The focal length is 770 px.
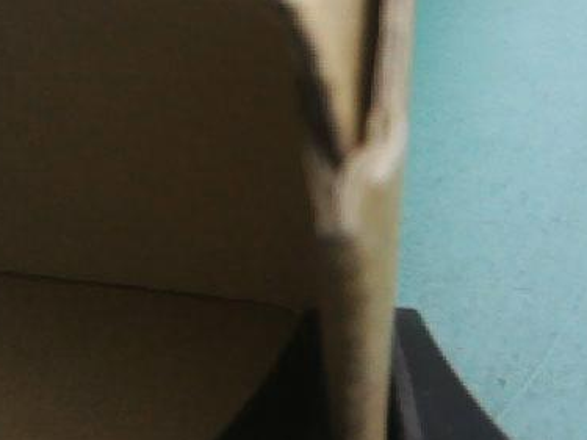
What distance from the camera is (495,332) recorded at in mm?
253

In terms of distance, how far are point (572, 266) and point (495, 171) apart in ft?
0.151

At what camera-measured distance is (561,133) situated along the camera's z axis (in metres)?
0.295

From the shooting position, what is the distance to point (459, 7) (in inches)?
13.27

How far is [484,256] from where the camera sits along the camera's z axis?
268 millimetres

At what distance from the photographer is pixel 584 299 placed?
0.842 feet

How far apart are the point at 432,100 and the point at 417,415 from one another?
23.4 cm

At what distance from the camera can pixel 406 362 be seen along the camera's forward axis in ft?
0.330

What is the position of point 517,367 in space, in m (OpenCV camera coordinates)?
(0.071, 0.047, 0.246)

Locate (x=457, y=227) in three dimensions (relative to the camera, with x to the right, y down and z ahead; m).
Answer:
(0.059, 0.003, 0.274)

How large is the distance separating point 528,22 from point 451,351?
0.160 meters

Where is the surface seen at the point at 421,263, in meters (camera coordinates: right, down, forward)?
(0.045, 0.015, 0.267)

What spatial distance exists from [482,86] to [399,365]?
233mm

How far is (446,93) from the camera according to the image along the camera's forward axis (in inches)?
12.16

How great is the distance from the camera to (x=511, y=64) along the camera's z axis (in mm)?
316

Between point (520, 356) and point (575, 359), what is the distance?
17mm

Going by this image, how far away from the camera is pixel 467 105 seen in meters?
0.305
